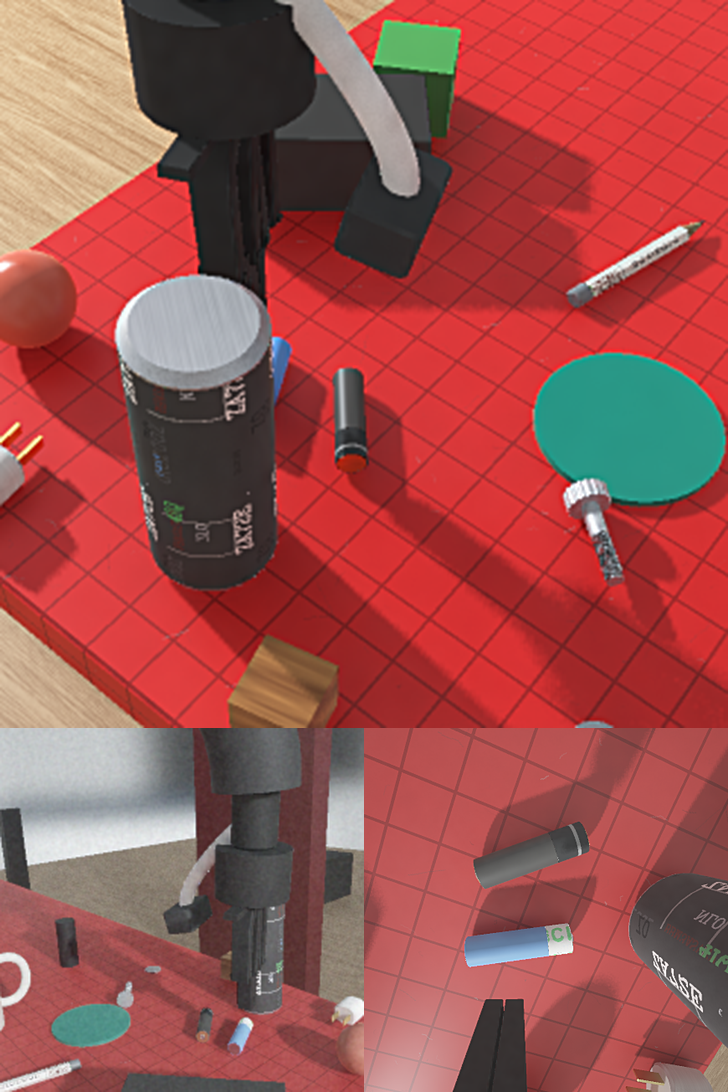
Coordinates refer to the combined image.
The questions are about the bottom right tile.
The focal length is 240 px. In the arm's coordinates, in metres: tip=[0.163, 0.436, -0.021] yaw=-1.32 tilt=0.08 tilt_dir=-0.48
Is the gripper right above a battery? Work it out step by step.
Battery: at (518, 945)
Spot straight below the gripper: (510, 953)
Error right in the image ~ 0.004 m
Error up in the image ~ 0.011 m
Image right, in the arm's axes = (cos(yaw), sin(yaw)) = (cos(-1.32), sin(-1.32)) = (0.248, -0.969)
Image up, in the arm's axes = (-sin(yaw), cos(yaw)) = (0.969, 0.248)
Move = error right * image right + error up * image up = 0.004 * (0.248, -0.969) + 0.011 * (0.969, 0.248) = (0.012, -0.001) m
Goal = tip + move = (0.163, 0.436) + (0.012, -0.001) = (0.175, 0.435) m
Length of the move = sqrt(0.012**2 + (-0.001)**2) = 0.012 m
Lined up (within 0.02 m)? 0.012 < 0.02, so yes
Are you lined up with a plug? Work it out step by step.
Plug: at (671, 1079)
Spot straight below the gripper: (510, 953)
Error right in the image ~ 0.086 m
Error up in the image ~ -0.071 m
Image right, in the arm's axes = (cos(yaw), sin(yaw)) = (cos(-1.32), sin(-1.32)) = (0.248, -0.969)
Image up, in the arm's axes = (-sin(yaw), cos(yaw)) = (0.969, 0.248)
Move = error right * image right + error up * image up = 0.086 * (0.248, -0.969) + (-0.071) * (0.969, 0.248) = (-0.047, -0.101) m
Goal = tip + move = (0.163, 0.436) + (-0.047, -0.101) = (0.116, 0.335) m
Length of the move = sqrt((-0.047)**2 + (-0.101)**2) = 0.111 m
Lined up (within 0.02 m)? 0.111 >= 0.02, so no
